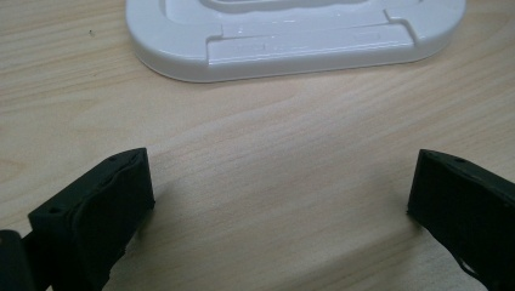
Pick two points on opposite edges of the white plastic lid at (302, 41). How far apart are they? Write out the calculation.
True size ≈ 14.4 cm
Edges: (134, 41), (447, 41)
Size in the image = 447 - 134 = 313 px
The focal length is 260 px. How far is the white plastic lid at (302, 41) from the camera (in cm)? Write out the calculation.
Distance from the camera = focal length * true size / size in the image = 260 * 14.4 / 313 = 12.0 cm
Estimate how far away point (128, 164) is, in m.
0.07
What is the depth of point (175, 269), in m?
0.09
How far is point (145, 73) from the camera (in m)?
0.12
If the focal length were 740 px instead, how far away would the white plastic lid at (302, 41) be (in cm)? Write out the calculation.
Distance from the camera = focal length * true size / size in the image = 740 * 14.4 / 313 = 34.0 cm
